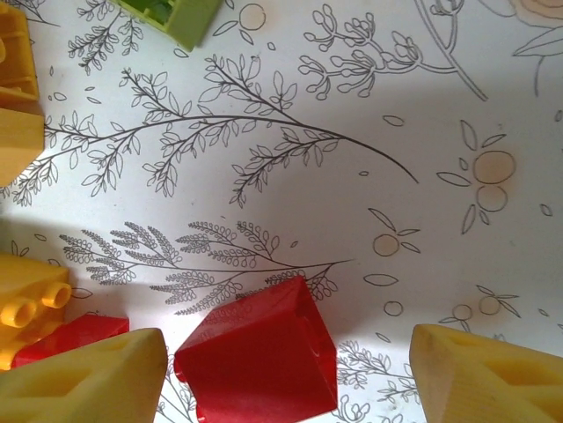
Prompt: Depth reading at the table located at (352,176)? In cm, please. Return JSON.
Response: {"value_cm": 11.7}

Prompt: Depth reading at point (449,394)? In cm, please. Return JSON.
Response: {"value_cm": 7.4}

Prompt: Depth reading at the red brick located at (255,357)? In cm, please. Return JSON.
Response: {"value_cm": 9.4}

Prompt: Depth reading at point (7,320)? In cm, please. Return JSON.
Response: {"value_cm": 10.9}

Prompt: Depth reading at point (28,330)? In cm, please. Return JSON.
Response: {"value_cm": 12.0}

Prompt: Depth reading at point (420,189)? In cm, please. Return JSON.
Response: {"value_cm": 11.4}

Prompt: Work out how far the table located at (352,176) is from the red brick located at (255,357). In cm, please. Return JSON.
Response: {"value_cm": 6.4}

